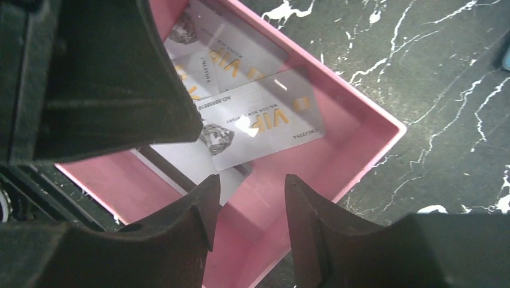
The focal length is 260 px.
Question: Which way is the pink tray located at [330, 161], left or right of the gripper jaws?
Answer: Right

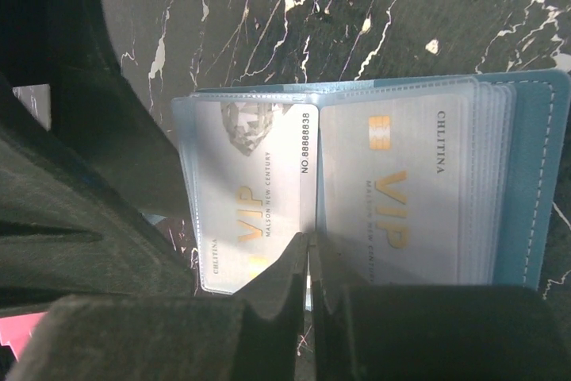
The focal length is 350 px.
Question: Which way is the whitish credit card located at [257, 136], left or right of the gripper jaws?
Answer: Left

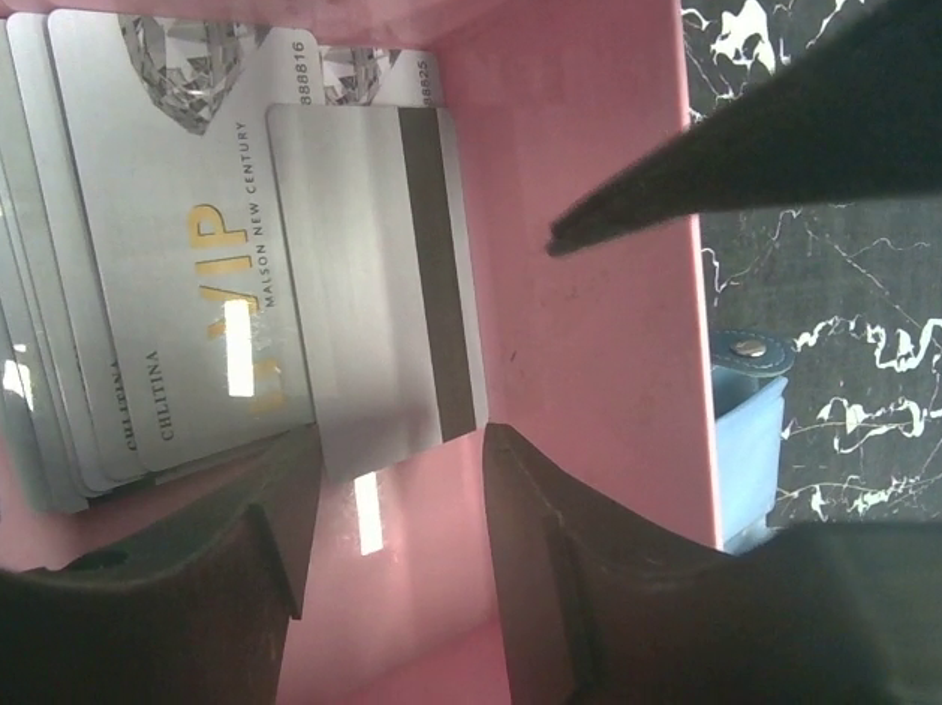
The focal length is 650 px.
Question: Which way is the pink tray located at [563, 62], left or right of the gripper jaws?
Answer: Right

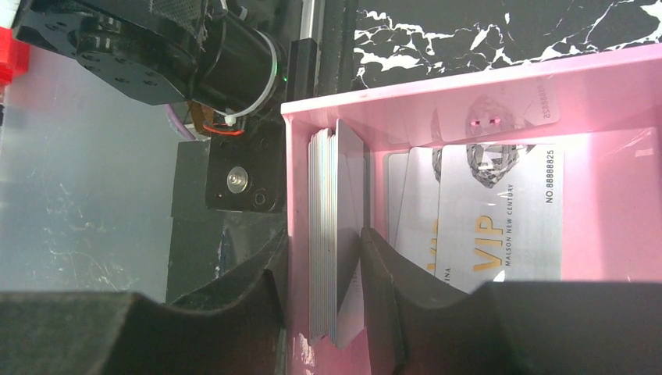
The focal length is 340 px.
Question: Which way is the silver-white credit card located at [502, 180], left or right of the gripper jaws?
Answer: Right

